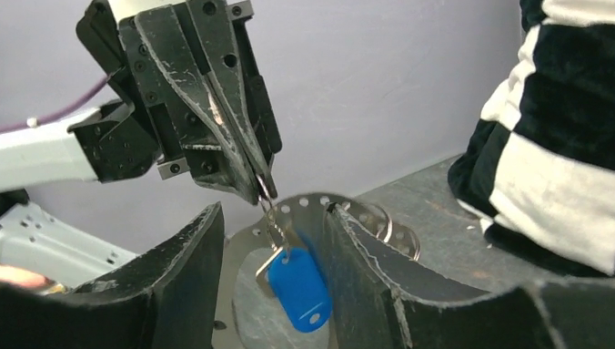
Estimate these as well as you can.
The range from the camera to the blue key at pixel (298, 285) is 17 centimeters.
Given point (249, 79) and point (251, 167), the farther one from the lens is point (249, 79).
Point (346, 165) lies at roughly 82 centimeters from the camera.
Looking at point (333, 213) and point (510, 263), the one further back is point (510, 263).
The distance between the camera and point (296, 84) comes out to 72 centimeters.
Looking through the camera, point (294, 309) is about 18 centimeters away.
